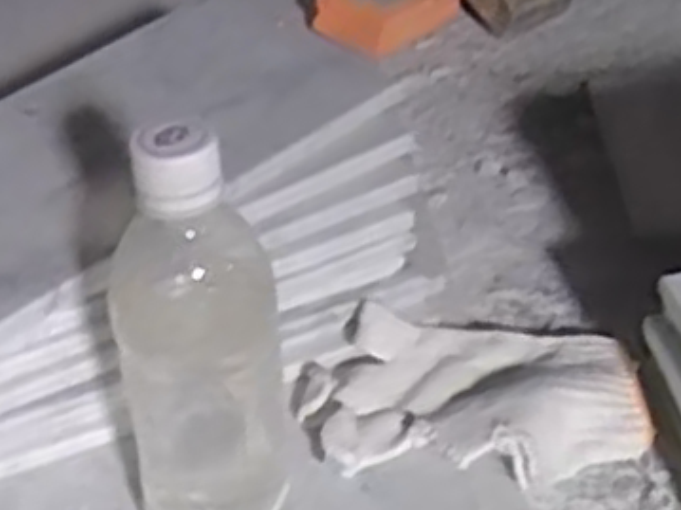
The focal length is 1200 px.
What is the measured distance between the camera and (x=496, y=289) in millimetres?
671

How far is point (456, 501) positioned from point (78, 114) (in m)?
0.280

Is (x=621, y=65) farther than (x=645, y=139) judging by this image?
Yes

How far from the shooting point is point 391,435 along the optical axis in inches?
22.31

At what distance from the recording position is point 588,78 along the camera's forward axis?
31.81 inches

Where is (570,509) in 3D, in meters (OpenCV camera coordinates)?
(0.103, 0.115, 0.547)

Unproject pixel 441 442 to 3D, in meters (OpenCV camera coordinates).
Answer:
(0.046, 0.086, 0.552)

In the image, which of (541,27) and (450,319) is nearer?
(450,319)

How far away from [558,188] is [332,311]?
0.636ft

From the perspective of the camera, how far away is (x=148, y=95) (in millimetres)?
659

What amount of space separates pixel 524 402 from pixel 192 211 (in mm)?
215

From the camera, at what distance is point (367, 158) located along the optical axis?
2.011 feet

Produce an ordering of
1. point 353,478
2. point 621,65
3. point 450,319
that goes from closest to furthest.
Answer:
1. point 353,478
2. point 450,319
3. point 621,65

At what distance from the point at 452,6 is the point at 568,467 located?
40.4 cm

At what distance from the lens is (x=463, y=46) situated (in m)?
0.875

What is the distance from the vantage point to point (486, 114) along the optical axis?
2.647 ft

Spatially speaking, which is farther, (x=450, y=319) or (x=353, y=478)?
(x=450, y=319)

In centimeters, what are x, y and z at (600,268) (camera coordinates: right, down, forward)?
(13.9, 0.8, 66.8)

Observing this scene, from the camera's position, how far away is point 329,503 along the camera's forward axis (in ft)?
1.783

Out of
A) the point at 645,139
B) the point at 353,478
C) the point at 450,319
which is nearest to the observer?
the point at 353,478

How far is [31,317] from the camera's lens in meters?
0.520

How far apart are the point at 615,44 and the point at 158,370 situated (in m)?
0.522

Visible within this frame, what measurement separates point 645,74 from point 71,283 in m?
0.443
